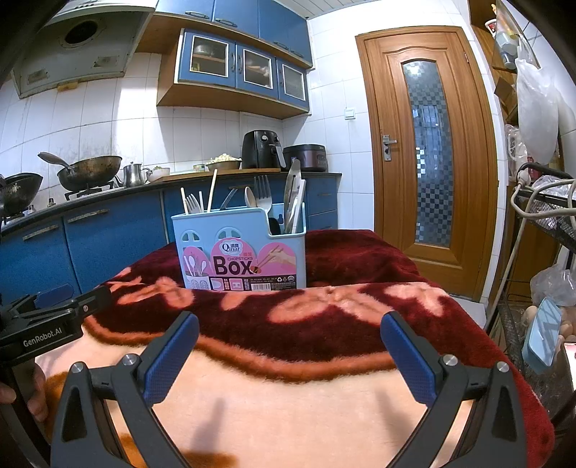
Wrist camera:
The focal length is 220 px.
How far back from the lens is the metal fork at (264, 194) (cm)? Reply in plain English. The metal fork at (264, 194) sits about 31.9 cm away.
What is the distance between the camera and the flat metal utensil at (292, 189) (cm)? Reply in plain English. It's roughly 31.4 cm from the lens.
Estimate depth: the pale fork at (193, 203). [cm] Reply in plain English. It's roughly 32.7 cm from the lens.
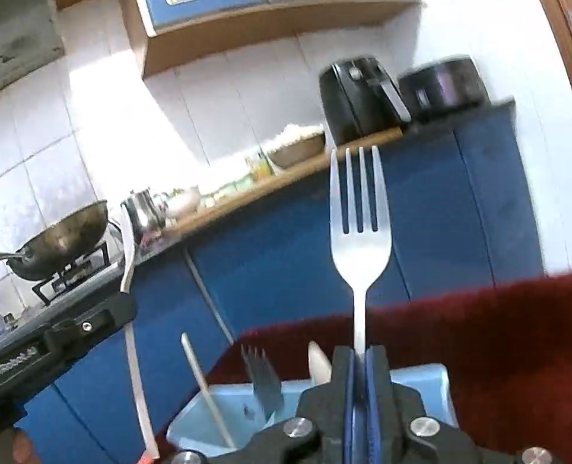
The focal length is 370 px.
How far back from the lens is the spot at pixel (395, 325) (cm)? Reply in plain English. The spot at pixel (395, 325) sits about 42.8 cm away.
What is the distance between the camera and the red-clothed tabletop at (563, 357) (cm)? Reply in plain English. It's roughly 23.2 cm from the lens.
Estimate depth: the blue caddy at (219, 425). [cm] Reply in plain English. It's roughly 26.0 cm from the lens.
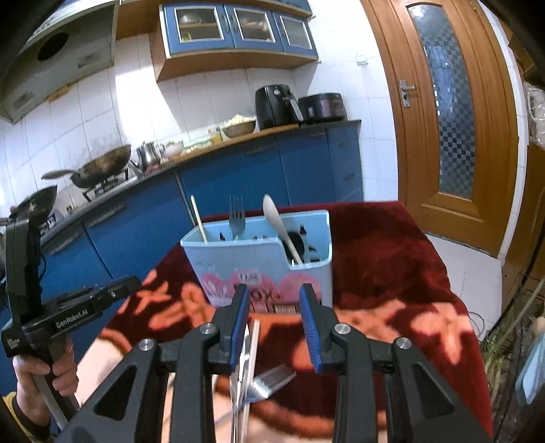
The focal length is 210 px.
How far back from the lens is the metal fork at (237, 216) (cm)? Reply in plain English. The metal fork at (237, 216) sits about 28.0 cm away.
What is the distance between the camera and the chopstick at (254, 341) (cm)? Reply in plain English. It's roughly 22.2 cm from the lens.
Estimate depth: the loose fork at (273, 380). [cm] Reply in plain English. It's roughly 17.0 cm from the lens.
